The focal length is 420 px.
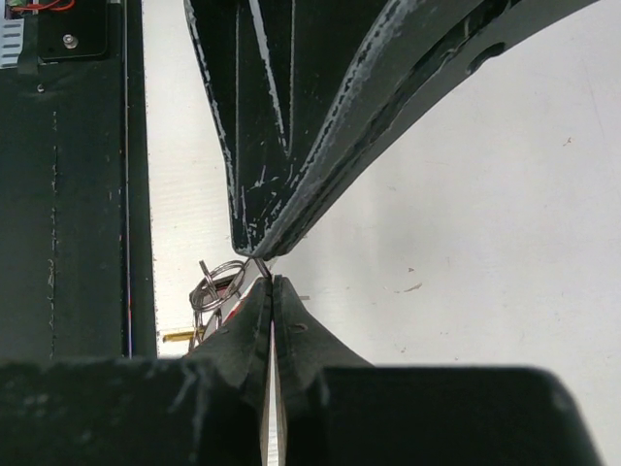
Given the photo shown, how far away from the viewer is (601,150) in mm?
435

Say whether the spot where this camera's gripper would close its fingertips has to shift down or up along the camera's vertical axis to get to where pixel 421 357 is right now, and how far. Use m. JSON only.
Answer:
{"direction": "down", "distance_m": 0.091}

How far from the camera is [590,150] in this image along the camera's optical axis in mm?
434

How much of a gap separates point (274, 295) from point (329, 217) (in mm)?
276

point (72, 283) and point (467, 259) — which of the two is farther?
point (467, 259)

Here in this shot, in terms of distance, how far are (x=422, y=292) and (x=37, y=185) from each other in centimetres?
37.3

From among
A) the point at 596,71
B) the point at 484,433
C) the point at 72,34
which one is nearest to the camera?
the point at 484,433

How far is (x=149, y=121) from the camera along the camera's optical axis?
399 millimetres

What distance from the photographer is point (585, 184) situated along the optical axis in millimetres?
426

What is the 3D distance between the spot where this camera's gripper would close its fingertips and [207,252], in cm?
24.3

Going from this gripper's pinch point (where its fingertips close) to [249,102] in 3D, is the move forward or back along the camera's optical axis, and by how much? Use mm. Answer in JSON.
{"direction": "back", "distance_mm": 31}

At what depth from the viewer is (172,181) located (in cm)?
38.8

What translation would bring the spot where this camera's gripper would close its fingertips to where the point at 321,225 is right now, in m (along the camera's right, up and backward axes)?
(0.023, 0.026, -0.244)

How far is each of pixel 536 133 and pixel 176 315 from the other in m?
0.39

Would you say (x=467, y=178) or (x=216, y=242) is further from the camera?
(x=467, y=178)

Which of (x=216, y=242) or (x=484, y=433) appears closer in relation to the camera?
(x=484, y=433)

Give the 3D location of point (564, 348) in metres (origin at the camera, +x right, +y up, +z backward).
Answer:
(0.226, -0.103, -0.391)

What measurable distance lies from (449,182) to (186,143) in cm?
25.6

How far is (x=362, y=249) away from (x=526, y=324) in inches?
6.37

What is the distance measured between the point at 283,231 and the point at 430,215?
0.30m

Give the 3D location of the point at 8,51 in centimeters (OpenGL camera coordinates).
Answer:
(-30.8, 18.5, -40.1)

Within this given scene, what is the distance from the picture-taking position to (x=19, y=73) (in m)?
0.40

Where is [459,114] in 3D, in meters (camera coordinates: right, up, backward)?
(0.147, 0.118, -0.430)

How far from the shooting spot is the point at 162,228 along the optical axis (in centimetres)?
37.8

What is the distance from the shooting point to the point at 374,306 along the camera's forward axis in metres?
0.38

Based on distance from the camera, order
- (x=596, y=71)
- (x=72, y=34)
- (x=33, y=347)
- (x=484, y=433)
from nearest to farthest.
(x=484, y=433) < (x=33, y=347) < (x=72, y=34) < (x=596, y=71)

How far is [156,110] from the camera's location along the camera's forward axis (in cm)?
40.2
